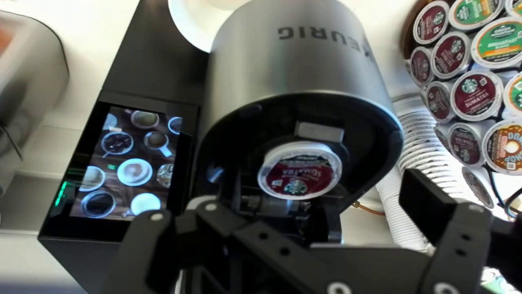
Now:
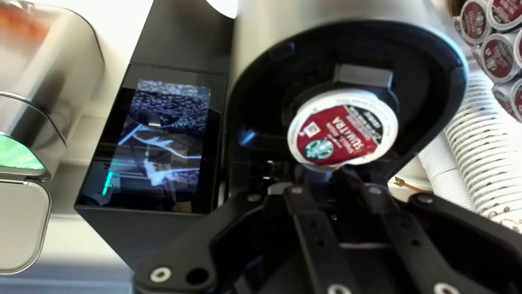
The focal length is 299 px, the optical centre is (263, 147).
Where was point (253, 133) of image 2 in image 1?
[221, 170]
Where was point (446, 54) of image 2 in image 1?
[386, 121]
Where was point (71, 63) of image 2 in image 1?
[33, 74]
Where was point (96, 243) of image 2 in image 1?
[47, 260]
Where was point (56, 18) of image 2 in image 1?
[19, 28]
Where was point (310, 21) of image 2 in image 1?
[276, 90]
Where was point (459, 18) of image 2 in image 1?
[409, 61]
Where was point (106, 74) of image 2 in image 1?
[70, 83]
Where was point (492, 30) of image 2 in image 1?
[435, 77]
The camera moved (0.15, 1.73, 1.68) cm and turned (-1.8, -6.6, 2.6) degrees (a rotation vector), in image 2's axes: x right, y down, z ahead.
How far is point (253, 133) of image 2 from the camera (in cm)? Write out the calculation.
Match in image 1: (221, 170)
Lens distortion: small
Corrected for the turn = (221, 170) rotated by (1.8, 6.6, -2.6) degrees = (257, 161)
Shift in y = 161 - 133 = 28 px
Pixels from centre = 161 - 147 = 14 px
Depth = (focal length · move down - pixels from centre · move ahead) / shift = (299 · 1.73 - 14 · 1.68) / 28 = (517.27 - 23.52) / 28 = 493.75 / 28 = 17.6 cm
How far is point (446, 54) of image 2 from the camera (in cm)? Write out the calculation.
Match in image 1: (386, 121)
Lens distortion: small
Corrected for the turn = (386, 121) rotated by (1.8, 6.6, -2.6) degrees = (427, 103)
Shift in y = 103 - 54 = 49 px
Pixels from centre = 103 - 147 = -44 px
Depth = (focal length · move down - pixels from centre · move ahead) / shift = (299 · 1.73 - (-44) · 1.68) / 49 = (517.27 - (-73.92)) / 49 = 591.19 / 49 = 12.1 cm
